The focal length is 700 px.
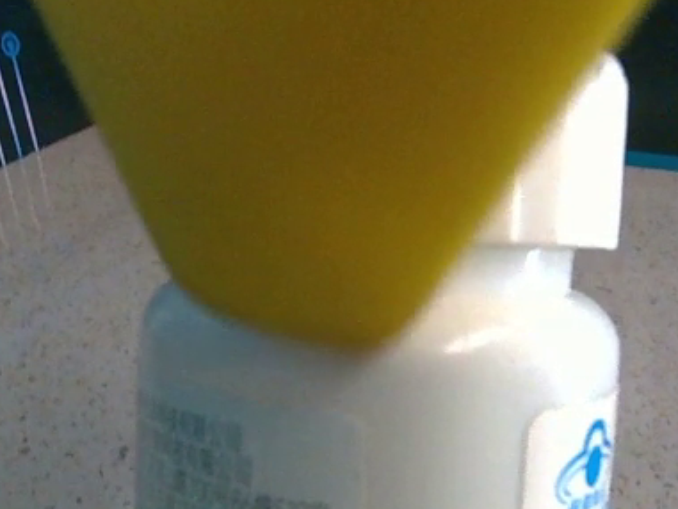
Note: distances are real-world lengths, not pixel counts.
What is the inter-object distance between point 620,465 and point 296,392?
0.243 m

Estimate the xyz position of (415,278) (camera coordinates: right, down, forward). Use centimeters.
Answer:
(0.5, 0.2, 4.4)

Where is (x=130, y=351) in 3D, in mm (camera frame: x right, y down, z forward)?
(-98, 46, 324)

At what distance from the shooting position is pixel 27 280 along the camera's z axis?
38.7 centimetres

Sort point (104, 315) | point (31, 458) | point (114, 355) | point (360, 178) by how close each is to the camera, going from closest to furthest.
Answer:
1. point (360, 178)
2. point (31, 458)
3. point (114, 355)
4. point (104, 315)

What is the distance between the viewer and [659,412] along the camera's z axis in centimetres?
28.1

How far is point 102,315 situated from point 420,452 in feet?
1.081

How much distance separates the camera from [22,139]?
567mm

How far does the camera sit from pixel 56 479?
0.824 feet

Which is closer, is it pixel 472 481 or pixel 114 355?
pixel 472 481

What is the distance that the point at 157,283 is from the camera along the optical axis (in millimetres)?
381

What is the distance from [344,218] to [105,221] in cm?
44.1

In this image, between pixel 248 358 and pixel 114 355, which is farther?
pixel 114 355

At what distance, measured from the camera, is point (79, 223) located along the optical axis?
1.493 ft

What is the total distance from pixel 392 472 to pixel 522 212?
2.2 cm

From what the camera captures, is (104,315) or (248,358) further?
(104,315)

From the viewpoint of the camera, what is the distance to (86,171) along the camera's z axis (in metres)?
0.540

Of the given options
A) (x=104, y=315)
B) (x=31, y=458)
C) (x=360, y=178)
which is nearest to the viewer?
(x=360, y=178)

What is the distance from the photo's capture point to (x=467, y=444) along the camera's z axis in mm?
49

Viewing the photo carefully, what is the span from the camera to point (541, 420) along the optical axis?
51 millimetres

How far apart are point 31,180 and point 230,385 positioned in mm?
529

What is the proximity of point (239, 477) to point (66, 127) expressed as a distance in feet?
2.040

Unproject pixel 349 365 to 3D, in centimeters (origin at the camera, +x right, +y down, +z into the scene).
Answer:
(0.1, 0.8, 4.8)
